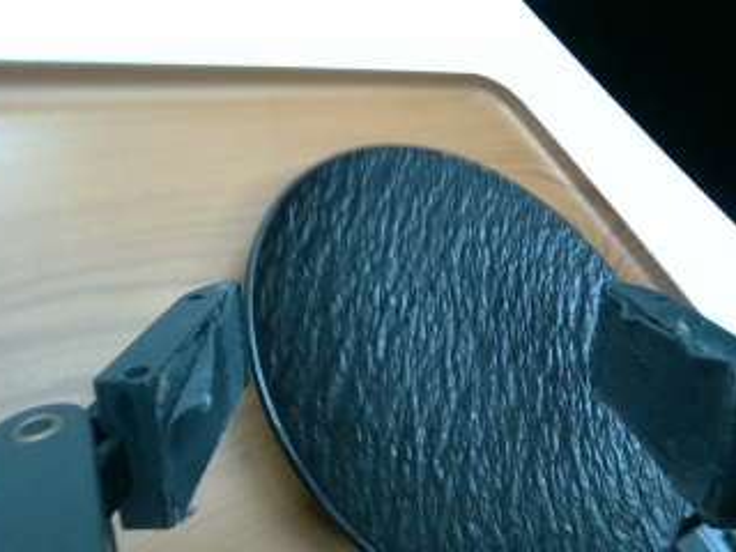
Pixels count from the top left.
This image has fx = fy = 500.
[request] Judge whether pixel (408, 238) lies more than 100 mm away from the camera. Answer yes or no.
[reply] Yes
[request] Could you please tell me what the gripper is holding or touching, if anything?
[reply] The gripper's jaws are on either side of a dark, textured, rounded plate and appear to be touching its edges.
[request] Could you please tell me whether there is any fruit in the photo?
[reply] No, there is no fruit in view.
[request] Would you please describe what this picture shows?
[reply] A dark, rounded plate with a rippled surface sits between two black gripper jaws, over a wood-grain tray on a white surface.
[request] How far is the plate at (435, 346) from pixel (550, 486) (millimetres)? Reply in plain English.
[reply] About 70 mm.
